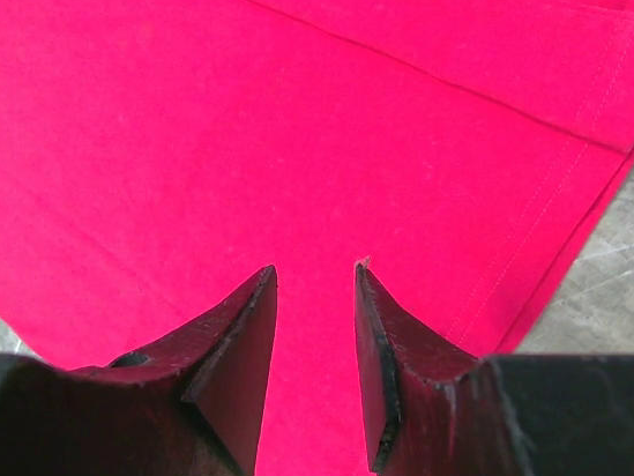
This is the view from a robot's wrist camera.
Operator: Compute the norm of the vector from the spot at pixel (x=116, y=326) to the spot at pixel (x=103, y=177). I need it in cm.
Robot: I'd say 10.3 cm.
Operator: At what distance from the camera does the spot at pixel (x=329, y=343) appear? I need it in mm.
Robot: Roughly 247 mm from the viewpoint.
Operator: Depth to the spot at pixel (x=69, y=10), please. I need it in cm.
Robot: It's 28.7 cm away.
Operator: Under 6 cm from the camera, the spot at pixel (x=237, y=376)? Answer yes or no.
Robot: No.
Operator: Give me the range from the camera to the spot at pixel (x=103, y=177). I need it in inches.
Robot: Its depth is about 11.8 in.
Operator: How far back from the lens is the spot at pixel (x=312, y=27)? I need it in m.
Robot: Around 0.218 m.
